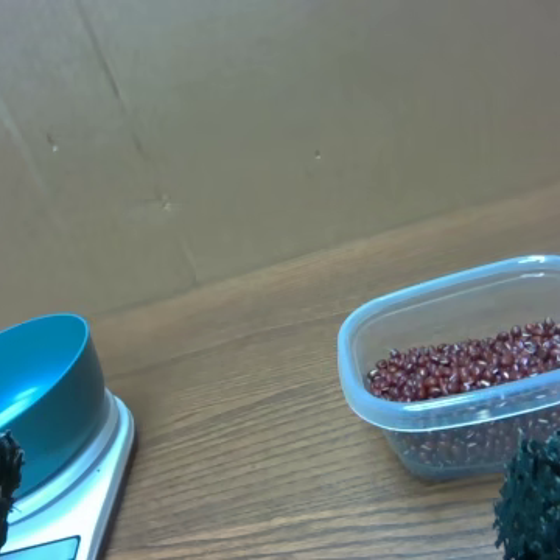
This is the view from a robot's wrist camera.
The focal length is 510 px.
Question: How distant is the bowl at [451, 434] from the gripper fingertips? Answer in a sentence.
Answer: The gap between the jaw tips and the bowl at [451, 434] is about 0.194 m.

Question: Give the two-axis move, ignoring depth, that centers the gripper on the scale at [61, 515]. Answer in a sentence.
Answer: Aiming the tool tip at the scale at [61, 515] without moving forward requires 0.139 m left and 0.215 m down.

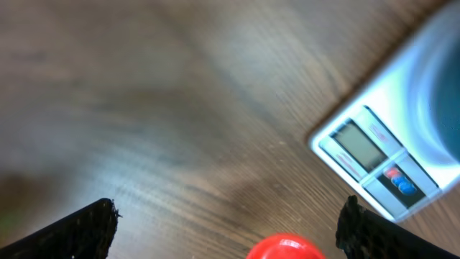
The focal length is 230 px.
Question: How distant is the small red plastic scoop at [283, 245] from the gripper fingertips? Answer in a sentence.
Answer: The gap between the jaw tips and the small red plastic scoop at [283, 245] is about 0.094 m.

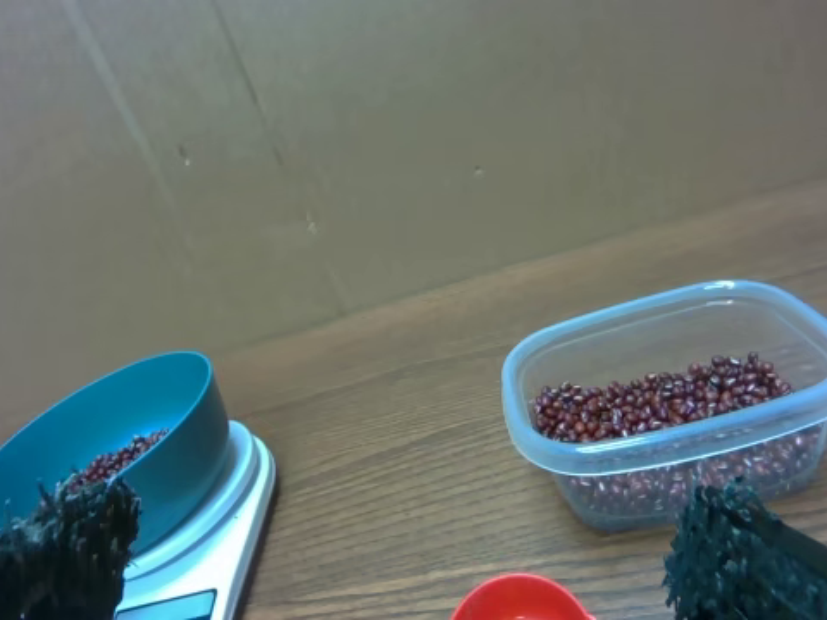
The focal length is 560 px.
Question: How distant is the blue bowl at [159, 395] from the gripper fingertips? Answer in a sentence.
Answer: The gap between the jaw tips and the blue bowl at [159, 395] is about 0.403 m.

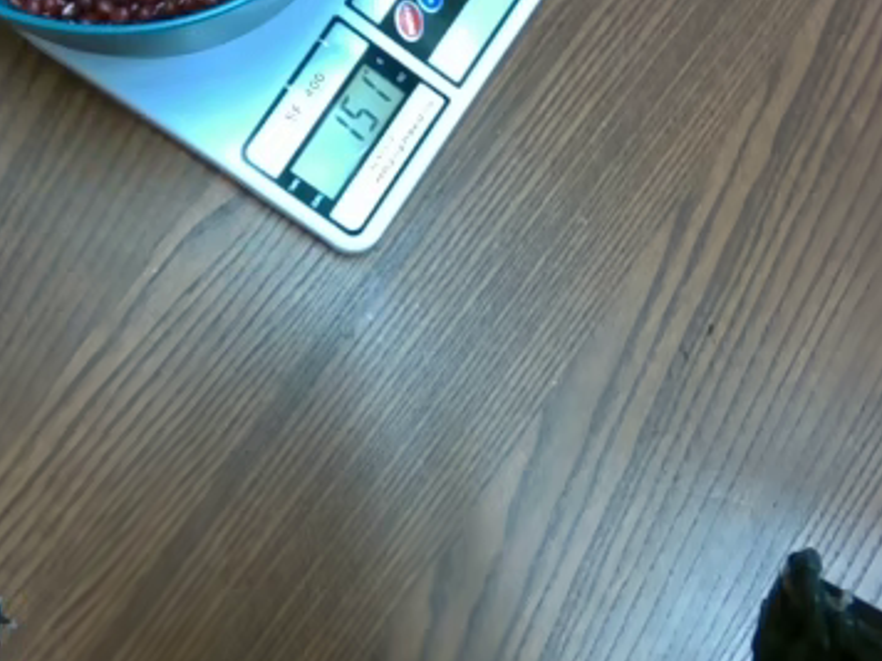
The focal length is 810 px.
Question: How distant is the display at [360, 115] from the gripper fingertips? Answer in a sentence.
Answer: The gap between the jaw tips and the display at [360, 115] is about 0.247 m.

